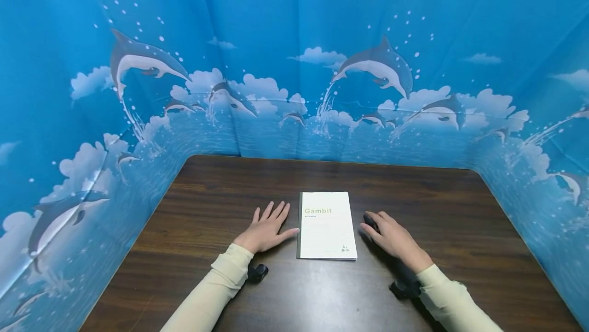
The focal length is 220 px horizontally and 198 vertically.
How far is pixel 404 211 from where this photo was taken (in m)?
0.61

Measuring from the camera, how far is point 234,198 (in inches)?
25.28

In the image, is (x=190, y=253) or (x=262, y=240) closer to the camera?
(x=262, y=240)

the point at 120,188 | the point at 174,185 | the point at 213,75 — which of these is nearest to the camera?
the point at 120,188

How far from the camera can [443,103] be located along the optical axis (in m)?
0.56

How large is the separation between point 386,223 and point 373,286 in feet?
0.50

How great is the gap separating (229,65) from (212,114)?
21.1 cm

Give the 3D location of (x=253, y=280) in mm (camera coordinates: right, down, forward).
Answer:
(-106, 282, 481)

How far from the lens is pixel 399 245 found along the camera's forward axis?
46.2 centimetres

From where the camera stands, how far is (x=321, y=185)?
67.6 centimetres

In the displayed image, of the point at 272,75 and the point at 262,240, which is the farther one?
the point at 272,75

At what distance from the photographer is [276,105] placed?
607 millimetres

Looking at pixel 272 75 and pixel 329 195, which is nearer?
pixel 272 75

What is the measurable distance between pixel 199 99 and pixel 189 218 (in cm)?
37.9

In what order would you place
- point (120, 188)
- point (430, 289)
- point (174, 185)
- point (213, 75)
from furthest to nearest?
1. point (174, 185)
2. point (213, 75)
3. point (120, 188)
4. point (430, 289)

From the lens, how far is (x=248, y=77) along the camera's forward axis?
1.777 ft

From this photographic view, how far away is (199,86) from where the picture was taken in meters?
0.60

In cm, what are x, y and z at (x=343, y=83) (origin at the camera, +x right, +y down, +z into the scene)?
(10.5, -23.0, 55.1)

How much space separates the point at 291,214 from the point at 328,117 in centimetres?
33.1

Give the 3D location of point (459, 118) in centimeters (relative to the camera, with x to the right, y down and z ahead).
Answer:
(42.7, -14.2, 58.8)

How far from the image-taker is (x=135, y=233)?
1.848 ft

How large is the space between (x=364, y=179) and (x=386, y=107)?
0.832ft

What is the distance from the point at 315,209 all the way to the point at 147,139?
0.50 metres
